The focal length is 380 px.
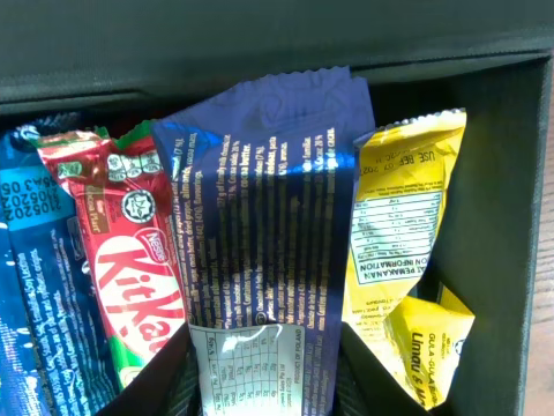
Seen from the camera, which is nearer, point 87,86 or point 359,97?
point 359,97

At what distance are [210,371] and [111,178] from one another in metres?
0.06

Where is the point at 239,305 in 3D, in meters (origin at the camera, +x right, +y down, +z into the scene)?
(-0.007, 0.019, 0.072)

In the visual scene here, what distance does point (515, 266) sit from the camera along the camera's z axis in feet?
0.44

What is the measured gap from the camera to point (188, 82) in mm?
98

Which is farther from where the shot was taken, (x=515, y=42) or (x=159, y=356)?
(x=515, y=42)

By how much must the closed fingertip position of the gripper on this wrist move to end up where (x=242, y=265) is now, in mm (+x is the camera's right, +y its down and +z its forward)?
(-2, -23, -26)

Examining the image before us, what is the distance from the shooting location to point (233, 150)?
64mm

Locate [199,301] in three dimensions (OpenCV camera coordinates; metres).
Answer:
(-0.015, 0.018, 0.071)

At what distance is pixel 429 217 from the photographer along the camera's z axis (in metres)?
0.14

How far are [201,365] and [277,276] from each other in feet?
0.09

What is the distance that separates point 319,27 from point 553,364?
259 mm

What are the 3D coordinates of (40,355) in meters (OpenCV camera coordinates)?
(-0.069, 0.043, 0.106)

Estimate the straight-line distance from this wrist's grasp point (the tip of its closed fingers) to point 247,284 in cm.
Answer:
3.2

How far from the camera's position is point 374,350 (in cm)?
14.7

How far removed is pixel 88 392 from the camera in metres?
0.11

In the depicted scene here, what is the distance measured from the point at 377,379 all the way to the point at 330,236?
1.01 inches

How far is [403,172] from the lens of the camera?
0.474 feet

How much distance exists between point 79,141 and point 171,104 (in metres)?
0.03

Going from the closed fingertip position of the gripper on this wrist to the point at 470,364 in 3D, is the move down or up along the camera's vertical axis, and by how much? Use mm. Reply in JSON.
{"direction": "down", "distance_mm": 33}

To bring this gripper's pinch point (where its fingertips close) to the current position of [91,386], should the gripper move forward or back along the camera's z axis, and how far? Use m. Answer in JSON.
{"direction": "forward", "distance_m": 0.020}

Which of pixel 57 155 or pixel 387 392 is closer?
pixel 387 392

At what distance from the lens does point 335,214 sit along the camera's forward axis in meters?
0.07

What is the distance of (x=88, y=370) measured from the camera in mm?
114
